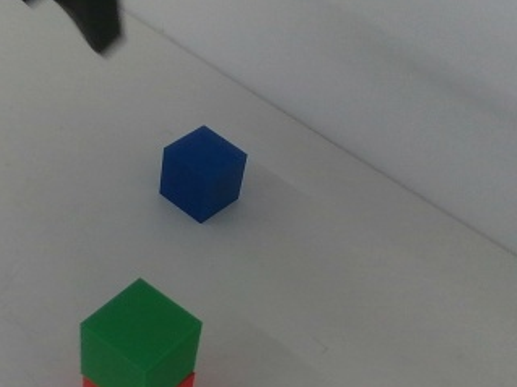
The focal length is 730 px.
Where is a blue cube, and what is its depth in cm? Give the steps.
Pixel: (203, 162)
Edges: (177, 204), (225, 141)
Apparent span = sqrt((225 - 177)^2 + (204 - 141)^2) = 79 px
True span ≈ 6.6 cm
Depth = focal length * true span / apparent span = 730 * 6.6 / 79 = 61.0 cm
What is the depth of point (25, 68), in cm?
71.6
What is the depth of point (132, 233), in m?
0.599
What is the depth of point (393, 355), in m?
0.564
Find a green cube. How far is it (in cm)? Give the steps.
Pixel: (138, 334)
Edges: (96, 312), (181, 379)
Apparent span = sqrt((181 - 96)^2 + (379 - 312)^2) = 108 px
True span ≈ 6.7 cm
Depth = focal length * true span / apparent span = 730 * 6.7 / 108 = 45.3 cm
